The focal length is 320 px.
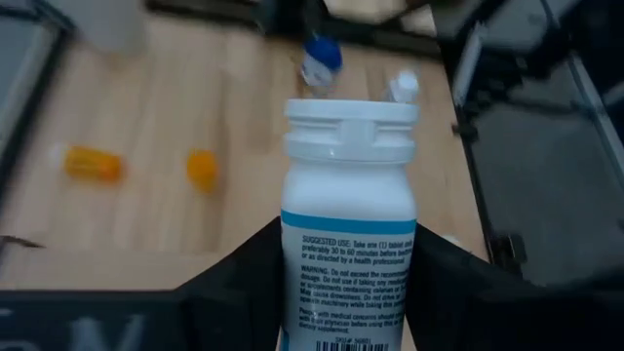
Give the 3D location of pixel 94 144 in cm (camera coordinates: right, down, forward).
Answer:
(-32.4, -5.0, 46.0)

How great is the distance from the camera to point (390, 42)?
2.250 feet

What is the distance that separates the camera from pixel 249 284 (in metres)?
0.06

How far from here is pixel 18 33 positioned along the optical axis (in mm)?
498

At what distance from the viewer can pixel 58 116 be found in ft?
1.53

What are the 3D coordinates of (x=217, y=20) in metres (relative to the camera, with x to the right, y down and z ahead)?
(-0.187, -0.307, 0.612)

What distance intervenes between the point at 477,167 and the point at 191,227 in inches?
21.04

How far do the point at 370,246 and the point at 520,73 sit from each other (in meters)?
0.88

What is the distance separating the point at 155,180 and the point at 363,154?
456mm

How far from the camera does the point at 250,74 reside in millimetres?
579

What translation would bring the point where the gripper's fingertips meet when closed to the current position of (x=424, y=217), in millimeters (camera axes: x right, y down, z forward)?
(181, 49, 436)

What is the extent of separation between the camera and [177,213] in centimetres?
45.1

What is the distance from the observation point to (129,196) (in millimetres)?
443

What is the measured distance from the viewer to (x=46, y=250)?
0.27 meters

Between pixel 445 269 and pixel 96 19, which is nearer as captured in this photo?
pixel 445 269

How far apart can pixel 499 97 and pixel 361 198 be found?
90.7cm

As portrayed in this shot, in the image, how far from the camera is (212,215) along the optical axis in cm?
46.0

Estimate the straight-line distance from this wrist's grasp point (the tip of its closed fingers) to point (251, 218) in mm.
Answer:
380

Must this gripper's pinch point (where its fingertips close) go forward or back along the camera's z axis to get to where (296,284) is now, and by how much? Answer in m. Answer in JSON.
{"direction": "back", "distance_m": 0.028}

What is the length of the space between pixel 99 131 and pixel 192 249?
232 millimetres

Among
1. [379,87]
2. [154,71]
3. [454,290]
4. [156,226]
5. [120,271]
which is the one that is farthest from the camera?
[379,87]

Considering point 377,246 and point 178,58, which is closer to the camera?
point 377,246

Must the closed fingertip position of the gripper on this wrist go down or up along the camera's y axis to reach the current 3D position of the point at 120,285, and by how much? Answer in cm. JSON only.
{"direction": "down", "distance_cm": 7.4}

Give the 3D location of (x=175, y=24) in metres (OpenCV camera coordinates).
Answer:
(-0.260, -0.287, 0.585)

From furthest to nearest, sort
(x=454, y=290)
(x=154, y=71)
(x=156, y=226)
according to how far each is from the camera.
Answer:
(x=154, y=71), (x=156, y=226), (x=454, y=290)

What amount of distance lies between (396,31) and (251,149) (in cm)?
44.2

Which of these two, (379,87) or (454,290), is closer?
(454,290)
